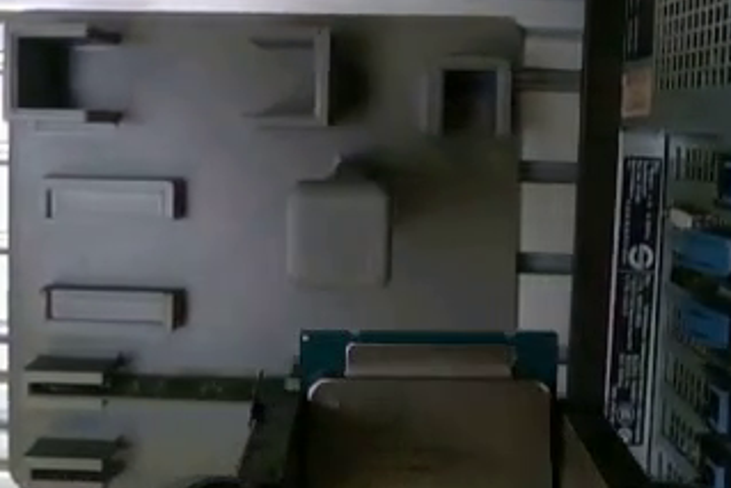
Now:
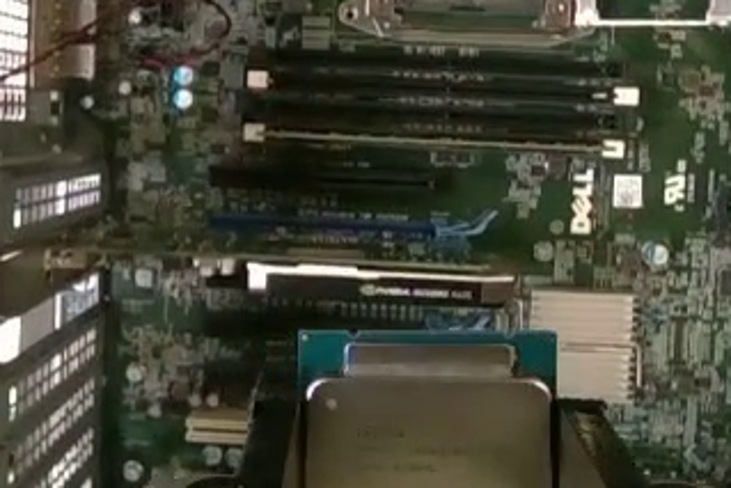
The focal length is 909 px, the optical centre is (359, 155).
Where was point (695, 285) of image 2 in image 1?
out of view
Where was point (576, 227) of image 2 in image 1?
out of view
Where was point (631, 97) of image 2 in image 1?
out of view
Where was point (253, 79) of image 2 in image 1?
out of view
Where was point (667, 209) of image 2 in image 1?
out of view
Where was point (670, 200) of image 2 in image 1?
out of view
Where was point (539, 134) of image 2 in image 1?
out of view
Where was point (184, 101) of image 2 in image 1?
out of view
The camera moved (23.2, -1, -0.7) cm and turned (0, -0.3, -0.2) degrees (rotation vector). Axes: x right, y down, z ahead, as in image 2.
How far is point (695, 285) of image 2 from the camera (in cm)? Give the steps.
Same point in image 1: out of view, so can't triangulate
Depth by eye: about 37.0 cm
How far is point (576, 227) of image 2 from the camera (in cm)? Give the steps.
Same point in image 1: out of view, so can't triangulate
Depth by eye: about 36.9 cm
